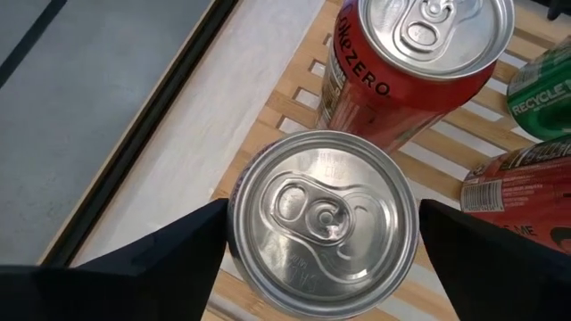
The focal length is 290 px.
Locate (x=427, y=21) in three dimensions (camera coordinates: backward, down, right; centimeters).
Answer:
(-9.8, -4.8, 4.8)

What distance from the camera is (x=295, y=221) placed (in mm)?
90

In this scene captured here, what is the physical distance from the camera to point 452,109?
11.0 centimetres

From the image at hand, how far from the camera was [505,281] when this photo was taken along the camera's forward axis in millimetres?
65

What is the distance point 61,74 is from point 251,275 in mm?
1692

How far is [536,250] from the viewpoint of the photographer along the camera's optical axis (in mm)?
65

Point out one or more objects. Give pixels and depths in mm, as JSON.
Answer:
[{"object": "silver-topped can", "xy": [323, 223], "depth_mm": 90}, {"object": "red Zero can", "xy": [415, 62], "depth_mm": 98}]

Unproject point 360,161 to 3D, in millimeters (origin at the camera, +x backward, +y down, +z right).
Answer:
(-96, 0, 24)

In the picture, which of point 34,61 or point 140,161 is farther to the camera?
point 34,61

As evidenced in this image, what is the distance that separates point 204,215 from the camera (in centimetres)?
9.0

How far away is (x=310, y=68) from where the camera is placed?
9.02 inches

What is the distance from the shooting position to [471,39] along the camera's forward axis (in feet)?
0.318

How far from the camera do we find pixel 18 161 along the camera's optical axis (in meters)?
1.241

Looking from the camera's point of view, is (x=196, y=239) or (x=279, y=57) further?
(x=279, y=57)

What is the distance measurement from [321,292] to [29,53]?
186.3cm

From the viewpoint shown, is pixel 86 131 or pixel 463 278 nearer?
pixel 463 278

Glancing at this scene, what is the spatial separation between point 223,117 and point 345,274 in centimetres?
33.5

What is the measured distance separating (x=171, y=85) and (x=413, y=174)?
0.324 m
